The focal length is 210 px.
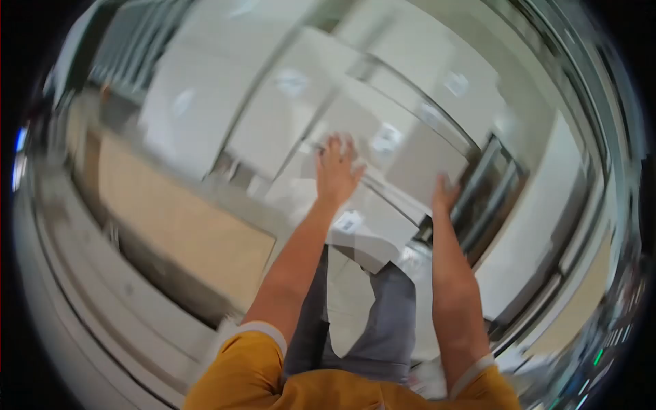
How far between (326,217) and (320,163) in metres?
0.15

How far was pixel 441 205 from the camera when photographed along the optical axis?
19.24 inches

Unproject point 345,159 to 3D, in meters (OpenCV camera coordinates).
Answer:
(0.029, -0.119, 0.528)

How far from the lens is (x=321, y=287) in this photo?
55.2cm

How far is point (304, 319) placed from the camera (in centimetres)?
43.8

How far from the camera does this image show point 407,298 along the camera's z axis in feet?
1.83

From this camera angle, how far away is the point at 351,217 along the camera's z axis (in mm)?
630

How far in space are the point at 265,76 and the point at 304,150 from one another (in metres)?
0.25

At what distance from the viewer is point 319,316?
476 mm

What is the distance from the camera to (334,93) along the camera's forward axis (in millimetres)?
513

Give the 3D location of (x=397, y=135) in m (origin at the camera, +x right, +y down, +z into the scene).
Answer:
(0.178, -0.198, 0.541)

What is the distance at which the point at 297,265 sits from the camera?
1.210 ft

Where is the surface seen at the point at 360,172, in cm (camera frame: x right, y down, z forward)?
(7.0, -8.6, 53.3)

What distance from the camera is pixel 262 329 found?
23.6 cm
